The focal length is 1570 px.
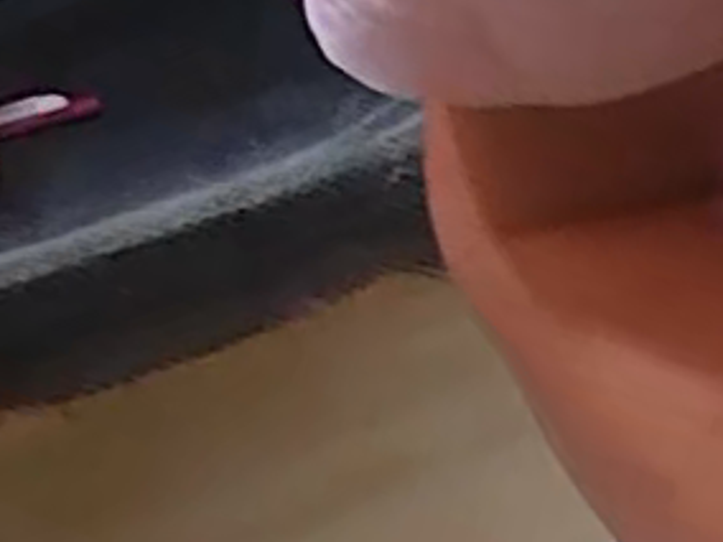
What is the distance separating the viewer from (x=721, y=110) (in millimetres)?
371

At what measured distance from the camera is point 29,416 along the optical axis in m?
0.772

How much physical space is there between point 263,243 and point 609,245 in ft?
1.367

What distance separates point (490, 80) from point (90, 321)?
0.465 meters

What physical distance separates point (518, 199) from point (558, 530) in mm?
994

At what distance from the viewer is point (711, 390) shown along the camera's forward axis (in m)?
0.347

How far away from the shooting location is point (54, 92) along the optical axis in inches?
32.45

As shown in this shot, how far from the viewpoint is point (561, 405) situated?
367 mm

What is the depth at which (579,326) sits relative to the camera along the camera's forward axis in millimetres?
361

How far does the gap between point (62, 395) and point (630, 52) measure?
51.0 cm

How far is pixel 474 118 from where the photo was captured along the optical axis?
37.2 centimetres

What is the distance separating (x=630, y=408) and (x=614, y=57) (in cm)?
8.2

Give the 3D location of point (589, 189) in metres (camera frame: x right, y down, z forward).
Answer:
(0.054, -0.019, 0.371)

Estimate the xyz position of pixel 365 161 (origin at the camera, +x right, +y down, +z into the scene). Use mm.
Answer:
(2, -53, 777)

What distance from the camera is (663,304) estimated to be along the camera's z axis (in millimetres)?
356

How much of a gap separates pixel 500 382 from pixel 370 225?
493 mm

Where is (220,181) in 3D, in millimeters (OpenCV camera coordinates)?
(-69, -43, 779)

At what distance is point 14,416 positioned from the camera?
30.07 inches
